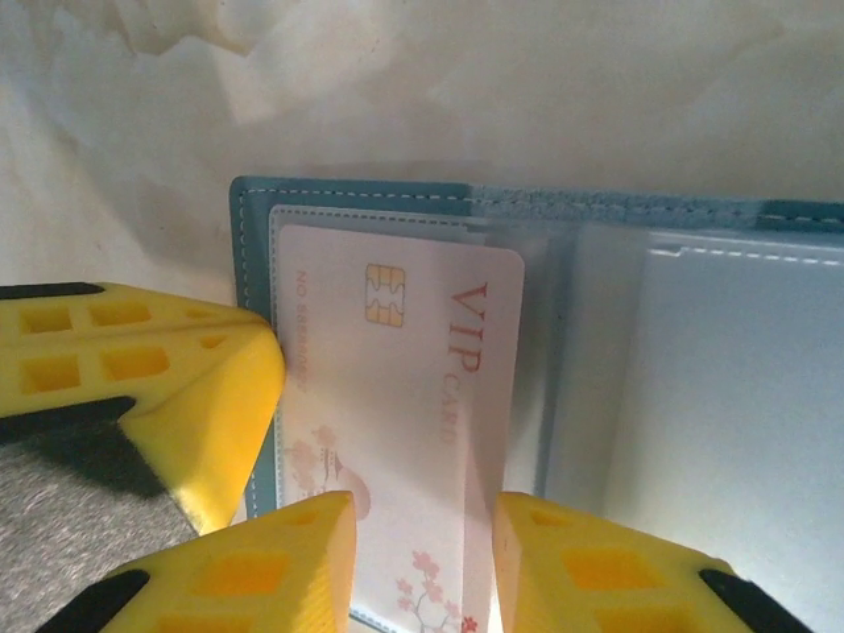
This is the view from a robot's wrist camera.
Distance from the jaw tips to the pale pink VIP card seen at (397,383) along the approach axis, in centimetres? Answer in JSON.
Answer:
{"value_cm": 1.7}
